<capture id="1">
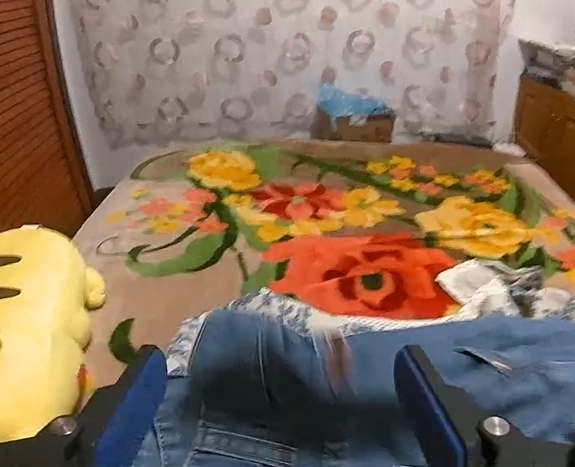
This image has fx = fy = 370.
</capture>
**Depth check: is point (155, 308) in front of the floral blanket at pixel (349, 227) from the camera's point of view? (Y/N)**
Y.

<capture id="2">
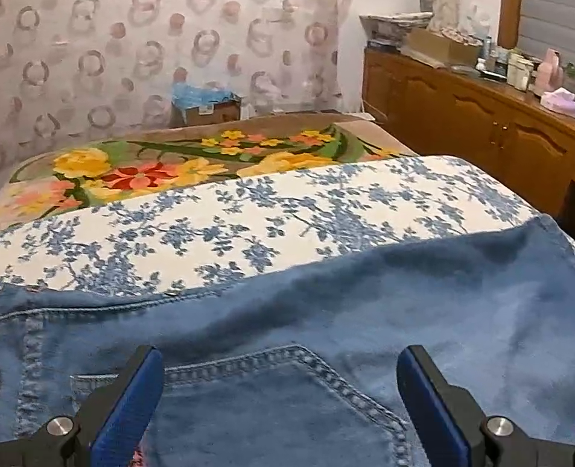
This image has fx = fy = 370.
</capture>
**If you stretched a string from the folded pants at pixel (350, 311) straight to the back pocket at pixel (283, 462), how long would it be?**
Roughly 10.1 cm.

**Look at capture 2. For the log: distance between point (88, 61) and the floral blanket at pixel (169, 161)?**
Roughly 105.5 cm.

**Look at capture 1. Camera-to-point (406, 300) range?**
Roughly 64.2 cm.

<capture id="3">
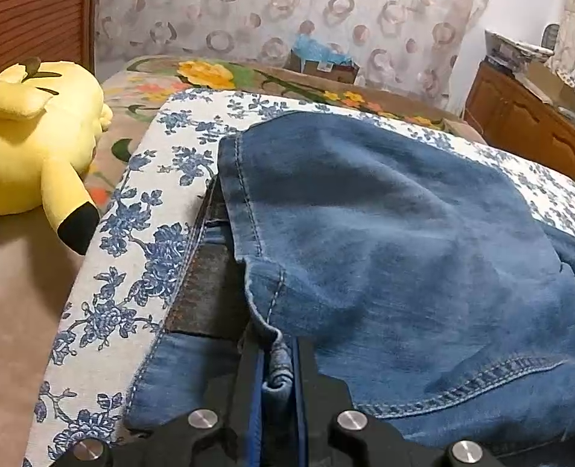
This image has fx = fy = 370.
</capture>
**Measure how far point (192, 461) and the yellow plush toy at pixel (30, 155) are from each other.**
Roughly 50.5 cm.

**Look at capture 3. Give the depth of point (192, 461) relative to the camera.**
Roughly 6.0 cm.

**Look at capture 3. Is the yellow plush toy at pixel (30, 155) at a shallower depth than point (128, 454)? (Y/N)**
N.

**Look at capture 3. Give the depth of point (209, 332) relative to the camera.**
Roughly 16.3 cm.

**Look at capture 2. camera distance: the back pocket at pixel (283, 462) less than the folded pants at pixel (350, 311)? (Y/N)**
Y.

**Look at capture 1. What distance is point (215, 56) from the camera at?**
Roughly 165.1 cm.

